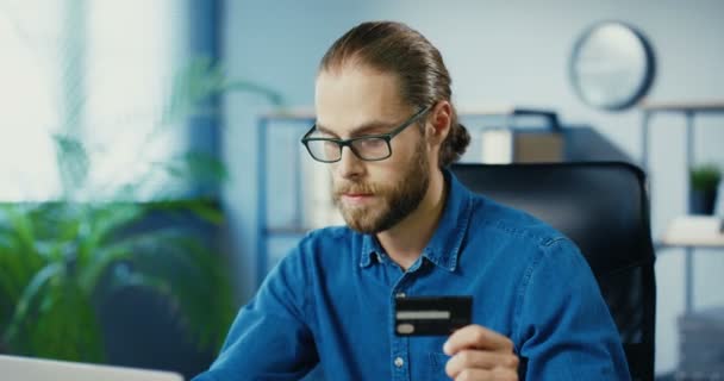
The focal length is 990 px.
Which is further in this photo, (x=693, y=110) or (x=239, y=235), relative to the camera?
(x=239, y=235)

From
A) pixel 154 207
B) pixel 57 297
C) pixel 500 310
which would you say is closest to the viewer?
pixel 500 310

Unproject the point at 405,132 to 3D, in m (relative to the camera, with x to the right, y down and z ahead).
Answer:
(0.06, -0.08, 1.33)

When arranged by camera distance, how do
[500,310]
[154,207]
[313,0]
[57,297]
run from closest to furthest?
[500,310] → [57,297] → [154,207] → [313,0]

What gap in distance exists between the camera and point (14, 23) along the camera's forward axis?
8.79 feet

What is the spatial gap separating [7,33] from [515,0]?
1.76 m

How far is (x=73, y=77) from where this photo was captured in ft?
9.02

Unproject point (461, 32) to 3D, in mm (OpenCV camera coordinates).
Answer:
(370, -587, 3699)

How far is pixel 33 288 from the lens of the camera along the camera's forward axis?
8.70 feet

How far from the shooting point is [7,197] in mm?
2877

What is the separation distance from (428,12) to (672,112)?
97cm

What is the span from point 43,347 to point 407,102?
1738 millimetres

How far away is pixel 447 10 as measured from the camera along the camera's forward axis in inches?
147

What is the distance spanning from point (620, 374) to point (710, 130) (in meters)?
2.42

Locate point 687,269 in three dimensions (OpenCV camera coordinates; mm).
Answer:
(1124, 273, 3432)

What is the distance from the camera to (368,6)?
3.87 meters

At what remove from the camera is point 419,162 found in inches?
53.3

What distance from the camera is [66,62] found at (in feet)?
9.00

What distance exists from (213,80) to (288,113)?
56cm

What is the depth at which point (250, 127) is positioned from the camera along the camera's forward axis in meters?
3.97

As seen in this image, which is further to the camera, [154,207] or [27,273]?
[154,207]

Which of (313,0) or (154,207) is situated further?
(313,0)

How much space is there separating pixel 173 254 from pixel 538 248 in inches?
92.7
